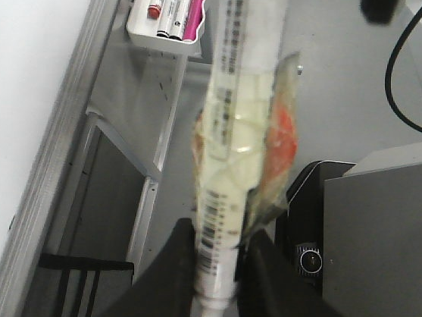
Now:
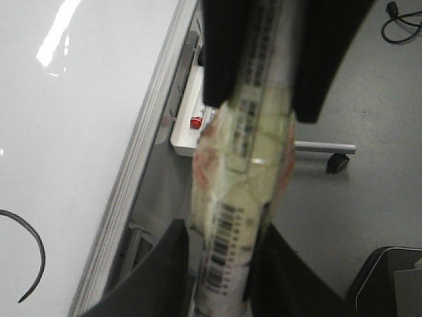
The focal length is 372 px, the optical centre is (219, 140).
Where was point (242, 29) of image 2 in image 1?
moved
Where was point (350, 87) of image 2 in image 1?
[302, 8]
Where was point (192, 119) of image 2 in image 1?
[151, 7]
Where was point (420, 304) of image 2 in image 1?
[346, 204]
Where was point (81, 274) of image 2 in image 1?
[44, 135]
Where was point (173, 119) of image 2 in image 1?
[130, 4]
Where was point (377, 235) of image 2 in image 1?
[312, 151]
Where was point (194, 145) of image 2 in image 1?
[153, 35]
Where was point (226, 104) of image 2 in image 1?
moved
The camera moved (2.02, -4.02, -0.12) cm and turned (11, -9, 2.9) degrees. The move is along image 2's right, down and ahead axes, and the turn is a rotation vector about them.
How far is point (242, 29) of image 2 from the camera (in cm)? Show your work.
Match in image 1: it moved, so can't triangulate
Depth by eye ≈ 7.8 cm
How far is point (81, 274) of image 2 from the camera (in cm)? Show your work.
Match in image 1: (44, 135)
Lens distortion: small
Corrected for the turn = (44, 135) rotated by (-11, 9, -2.9) degrees = (110, 213)
Shift in y = 213 - 274 = -61 px
Pixels from centre = 213 - 140 = 73 px
Depth = (focal length × move down - pixels from centre × move ahead) / shift = (372 × (-4.02) - 73 × (-0.12)) / (-61) = (-1495.44 - (-8.76)) / (-61) = -1486.68 / (-61) = 24.4 cm
